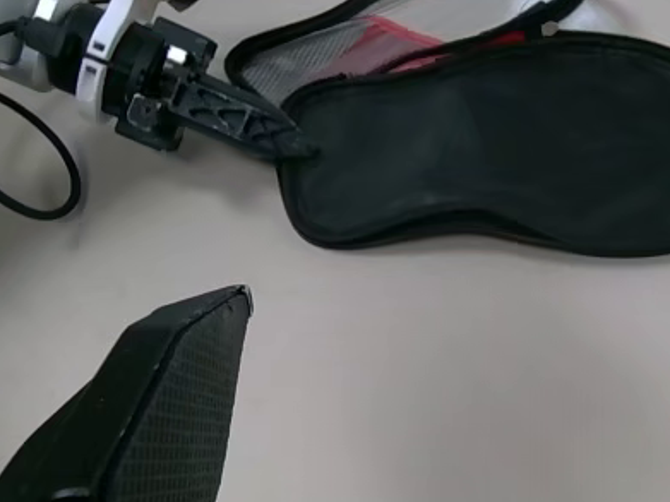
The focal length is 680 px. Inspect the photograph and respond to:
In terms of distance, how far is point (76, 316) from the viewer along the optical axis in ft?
1.129

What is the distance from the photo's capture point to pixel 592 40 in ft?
1.400

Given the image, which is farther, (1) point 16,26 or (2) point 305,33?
(2) point 305,33

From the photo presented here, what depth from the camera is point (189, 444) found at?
0.261 feet

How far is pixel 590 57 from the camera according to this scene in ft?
1.380

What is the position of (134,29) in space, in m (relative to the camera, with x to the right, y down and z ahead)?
(-0.102, -0.114, 0.356)

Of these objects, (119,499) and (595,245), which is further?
(595,245)

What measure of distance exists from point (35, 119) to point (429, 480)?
0.330m

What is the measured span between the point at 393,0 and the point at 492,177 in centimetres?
22.8

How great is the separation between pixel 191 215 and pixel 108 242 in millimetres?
45

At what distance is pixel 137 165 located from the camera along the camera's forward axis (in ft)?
1.361

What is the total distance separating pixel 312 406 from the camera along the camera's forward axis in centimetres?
28.8

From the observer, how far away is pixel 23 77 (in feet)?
1.244

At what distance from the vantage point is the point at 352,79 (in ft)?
1.421

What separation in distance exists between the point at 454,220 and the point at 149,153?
0.637 feet

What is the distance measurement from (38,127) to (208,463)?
397mm

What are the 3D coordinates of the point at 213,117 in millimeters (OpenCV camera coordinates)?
(-64, -72, 368)

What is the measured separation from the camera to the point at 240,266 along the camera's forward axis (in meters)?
0.353

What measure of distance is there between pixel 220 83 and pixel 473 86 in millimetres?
154

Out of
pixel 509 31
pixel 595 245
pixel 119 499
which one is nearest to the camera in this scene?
pixel 119 499

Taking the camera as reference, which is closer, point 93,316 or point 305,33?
point 93,316

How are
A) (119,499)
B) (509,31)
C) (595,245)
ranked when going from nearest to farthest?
(119,499), (595,245), (509,31)

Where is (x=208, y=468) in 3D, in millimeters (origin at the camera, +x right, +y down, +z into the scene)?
(-16, 27, 85)
